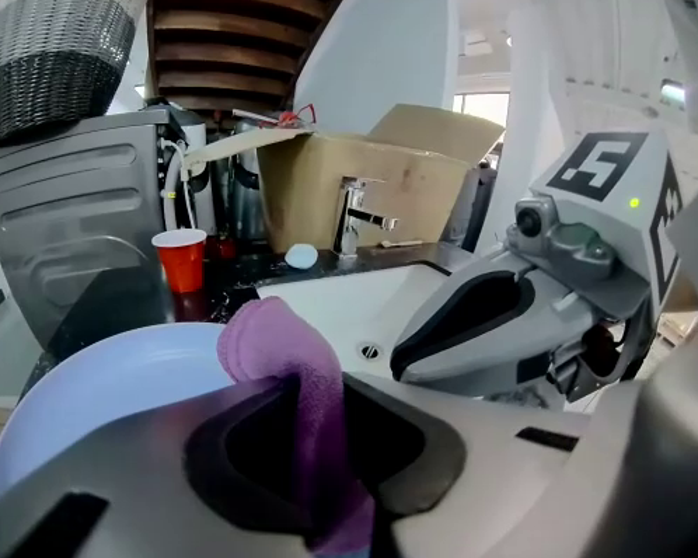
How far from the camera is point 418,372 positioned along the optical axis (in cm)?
10.4

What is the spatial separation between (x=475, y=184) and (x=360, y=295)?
140.5 cm

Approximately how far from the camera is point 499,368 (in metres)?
0.086

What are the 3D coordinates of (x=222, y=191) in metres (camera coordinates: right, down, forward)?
(-1.058, -0.747, 1.497)

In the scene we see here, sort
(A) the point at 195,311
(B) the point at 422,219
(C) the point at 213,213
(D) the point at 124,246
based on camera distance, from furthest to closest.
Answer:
(C) the point at 213,213 > (B) the point at 422,219 > (D) the point at 124,246 > (A) the point at 195,311

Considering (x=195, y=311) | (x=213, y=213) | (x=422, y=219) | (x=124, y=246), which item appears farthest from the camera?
(x=213, y=213)

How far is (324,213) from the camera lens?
461 millimetres

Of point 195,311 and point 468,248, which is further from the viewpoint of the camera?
point 468,248

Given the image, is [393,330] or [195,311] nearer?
[195,311]

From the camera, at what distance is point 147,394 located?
0.113 meters

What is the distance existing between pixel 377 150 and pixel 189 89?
214.3 centimetres

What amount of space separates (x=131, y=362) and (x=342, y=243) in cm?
41.6

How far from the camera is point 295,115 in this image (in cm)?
63.8

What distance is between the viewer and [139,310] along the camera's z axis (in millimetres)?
193

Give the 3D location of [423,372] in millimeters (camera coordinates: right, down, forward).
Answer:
(39, 47, 103)

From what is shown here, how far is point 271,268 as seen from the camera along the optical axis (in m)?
0.367

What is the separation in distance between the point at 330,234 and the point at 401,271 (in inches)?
7.78

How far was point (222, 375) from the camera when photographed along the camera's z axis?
15.4 cm

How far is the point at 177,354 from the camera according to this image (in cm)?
14.5

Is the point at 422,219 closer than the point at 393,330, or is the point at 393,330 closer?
the point at 393,330

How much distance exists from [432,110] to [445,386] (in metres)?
1.101

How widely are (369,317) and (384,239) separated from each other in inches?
9.06

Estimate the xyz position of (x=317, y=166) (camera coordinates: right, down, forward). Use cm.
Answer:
(-6.0, -23.2, 39.5)
